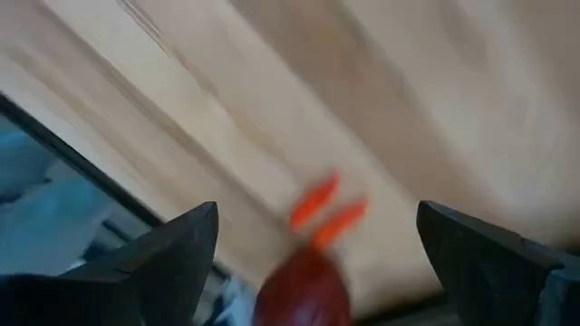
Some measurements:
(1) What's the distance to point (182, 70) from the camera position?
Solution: 18.4 cm
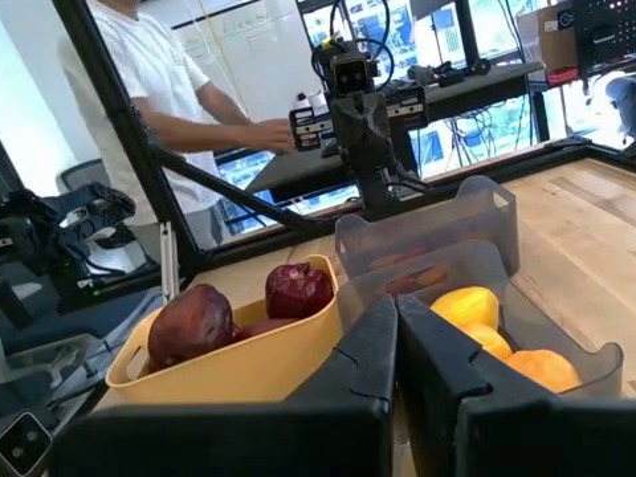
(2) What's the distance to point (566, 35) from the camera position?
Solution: 189.8 cm
